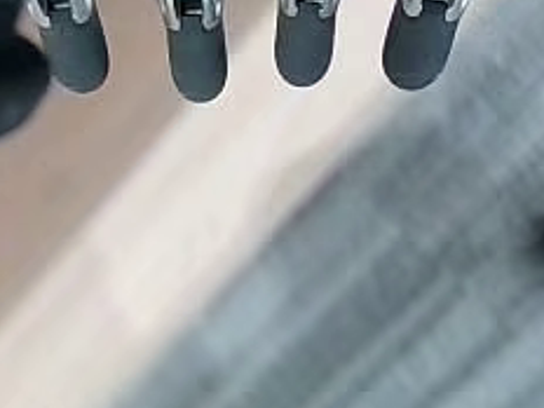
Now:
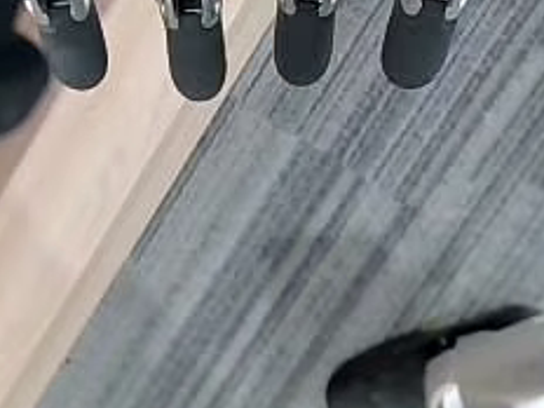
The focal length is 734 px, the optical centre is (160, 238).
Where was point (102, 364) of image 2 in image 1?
out of view
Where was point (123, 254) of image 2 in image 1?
[191, 308]
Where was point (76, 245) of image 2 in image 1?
[147, 297]
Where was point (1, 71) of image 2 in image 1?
on the gripper
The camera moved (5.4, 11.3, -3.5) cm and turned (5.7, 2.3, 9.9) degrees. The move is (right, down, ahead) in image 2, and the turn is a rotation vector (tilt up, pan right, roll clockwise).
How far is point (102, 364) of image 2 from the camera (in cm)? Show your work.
In image 1: out of view, so can't triangulate
Depth by eye ≈ 72.0 cm
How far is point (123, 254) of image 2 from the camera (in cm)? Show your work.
In image 1: (191, 308)
Lens distortion: small
Without the rotation = (191, 308) rotated by (-5.7, -2.3, -9.9) degrees = (180, 378)
Shift in y = 378 - 254 = 124 px
Pixels from centre = 378 - 238 = 140 px
Depth = (focal length × move down - pixels from centre × move ahead) / shift = (734 × 11.3 - 140 × (-3.5)) / 124 = (8294.2 - (-490)) / 124 = 8784.2 / 124 = 70.8 cm
